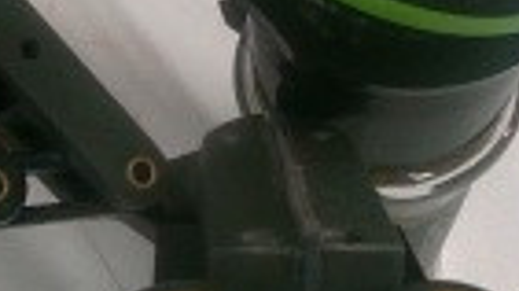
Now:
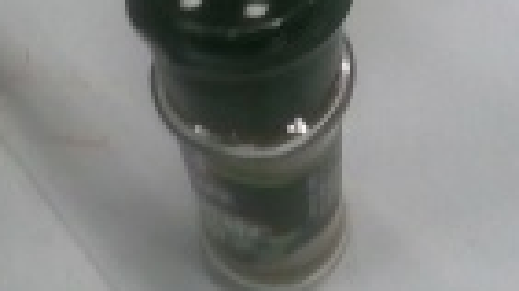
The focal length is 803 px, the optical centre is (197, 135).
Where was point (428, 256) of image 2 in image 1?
out of view
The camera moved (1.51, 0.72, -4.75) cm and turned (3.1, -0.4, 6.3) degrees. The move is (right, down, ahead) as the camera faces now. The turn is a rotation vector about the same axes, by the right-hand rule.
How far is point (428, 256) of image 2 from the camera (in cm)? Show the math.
Same point in image 1: out of view, so can't triangulate
Depth by eye ≈ 21.9 cm
